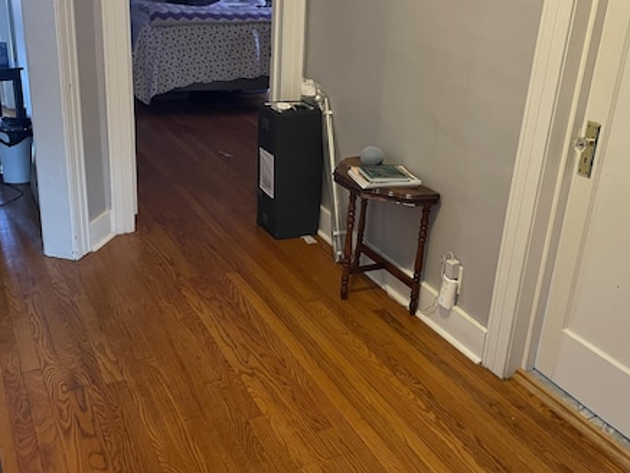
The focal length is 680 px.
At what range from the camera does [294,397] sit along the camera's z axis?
2139 millimetres

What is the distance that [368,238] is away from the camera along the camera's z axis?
9.87ft

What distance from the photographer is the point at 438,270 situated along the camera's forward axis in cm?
255

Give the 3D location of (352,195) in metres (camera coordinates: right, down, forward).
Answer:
(0.15, -0.16, 2.62)

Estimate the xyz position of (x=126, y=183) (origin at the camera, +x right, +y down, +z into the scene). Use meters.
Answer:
(-0.87, -0.24, 3.17)

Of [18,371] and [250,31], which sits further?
[250,31]

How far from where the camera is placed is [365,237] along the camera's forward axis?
3028mm

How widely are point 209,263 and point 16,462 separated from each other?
1.29 meters

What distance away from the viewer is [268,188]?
3222 mm

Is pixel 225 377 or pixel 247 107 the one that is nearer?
pixel 225 377

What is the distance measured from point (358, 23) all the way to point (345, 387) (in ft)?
5.01

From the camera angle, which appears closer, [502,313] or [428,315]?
[502,313]

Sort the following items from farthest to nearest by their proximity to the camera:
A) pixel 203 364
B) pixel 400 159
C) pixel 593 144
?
pixel 400 159 > pixel 203 364 > pixel 593 144

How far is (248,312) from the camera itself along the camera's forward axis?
2.62m

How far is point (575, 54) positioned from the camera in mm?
1871

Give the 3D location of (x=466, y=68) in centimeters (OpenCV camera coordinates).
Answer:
(51, -57, 226)

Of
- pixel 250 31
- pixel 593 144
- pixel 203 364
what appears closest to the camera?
pixel 593 144

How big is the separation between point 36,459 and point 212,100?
14.5 feet

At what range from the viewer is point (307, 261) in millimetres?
3065

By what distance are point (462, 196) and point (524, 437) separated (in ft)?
2.74

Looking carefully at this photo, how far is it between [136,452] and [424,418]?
0.84m

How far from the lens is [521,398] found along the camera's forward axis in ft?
7.12

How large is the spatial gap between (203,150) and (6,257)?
1.80m
